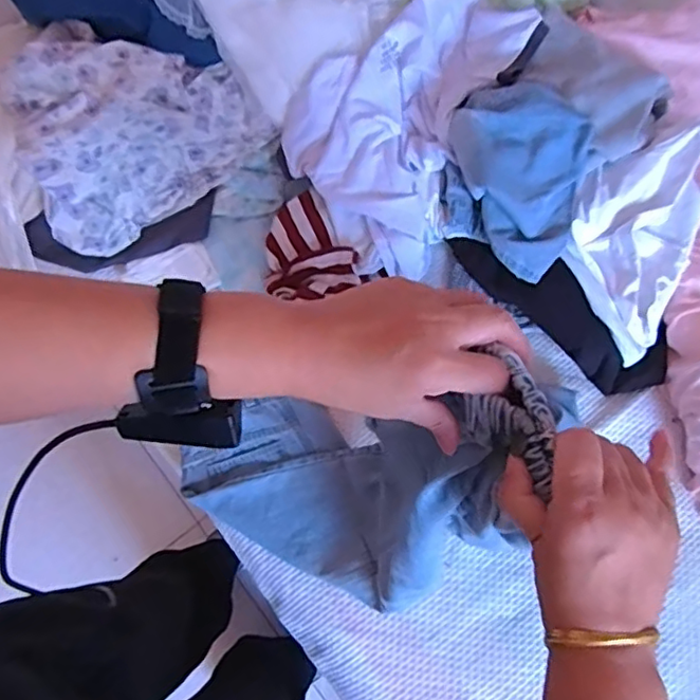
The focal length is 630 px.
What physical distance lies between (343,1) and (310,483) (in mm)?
762

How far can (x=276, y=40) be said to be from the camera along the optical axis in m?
1.009

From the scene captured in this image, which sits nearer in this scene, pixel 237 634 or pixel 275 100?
pixel 275 100

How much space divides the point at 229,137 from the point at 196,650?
2.700ft

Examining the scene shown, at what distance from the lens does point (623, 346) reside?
0.913 meters

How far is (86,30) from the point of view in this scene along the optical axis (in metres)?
0.995

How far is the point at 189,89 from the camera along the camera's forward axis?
1.010 metres

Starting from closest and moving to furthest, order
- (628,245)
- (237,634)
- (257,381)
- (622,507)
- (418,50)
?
(622,507), (257,381), (628,245), (418,50), (237,634)

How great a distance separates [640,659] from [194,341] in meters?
0.280

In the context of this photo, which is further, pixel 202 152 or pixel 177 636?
pixel 202 152

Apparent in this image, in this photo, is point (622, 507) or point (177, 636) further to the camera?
point (177, 636)

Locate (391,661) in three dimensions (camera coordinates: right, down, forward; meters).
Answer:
(0.058, 0.430, 0.842)

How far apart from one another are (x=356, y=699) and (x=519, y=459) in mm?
640

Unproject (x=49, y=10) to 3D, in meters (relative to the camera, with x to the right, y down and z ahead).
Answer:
(-0.433, -0.488, 0.978)

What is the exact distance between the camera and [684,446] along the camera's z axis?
93.4 cm

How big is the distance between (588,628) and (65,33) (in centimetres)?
105.3

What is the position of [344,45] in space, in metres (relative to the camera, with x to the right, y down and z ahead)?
(-0.007, -0.462, 1.010)

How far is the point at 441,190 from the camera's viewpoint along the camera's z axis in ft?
3.276

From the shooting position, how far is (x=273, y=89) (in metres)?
1.019

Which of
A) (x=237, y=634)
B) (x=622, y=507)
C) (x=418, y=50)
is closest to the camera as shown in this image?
(x=622, y=507)

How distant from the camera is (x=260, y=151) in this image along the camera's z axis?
3.450 feet

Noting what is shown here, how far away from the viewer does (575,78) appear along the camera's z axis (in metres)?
0.926

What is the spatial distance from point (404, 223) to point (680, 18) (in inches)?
22.16
